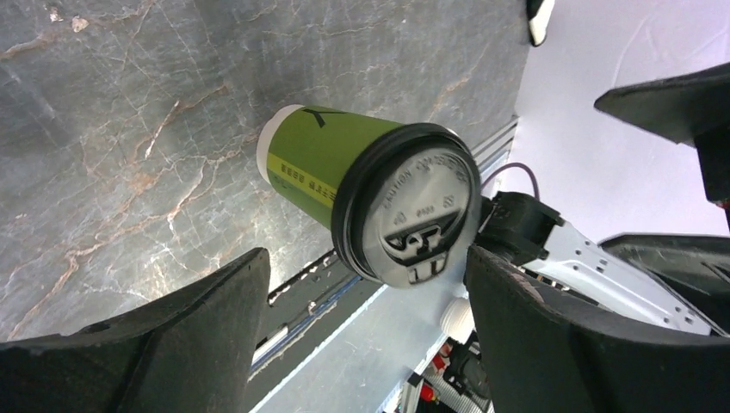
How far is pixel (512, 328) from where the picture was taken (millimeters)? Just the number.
98

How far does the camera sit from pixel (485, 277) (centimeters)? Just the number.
11.9

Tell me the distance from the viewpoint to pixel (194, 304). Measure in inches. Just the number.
3.5

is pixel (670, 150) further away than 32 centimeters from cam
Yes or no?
yes

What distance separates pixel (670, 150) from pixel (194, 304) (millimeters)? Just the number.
746

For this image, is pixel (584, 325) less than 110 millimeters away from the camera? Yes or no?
yes

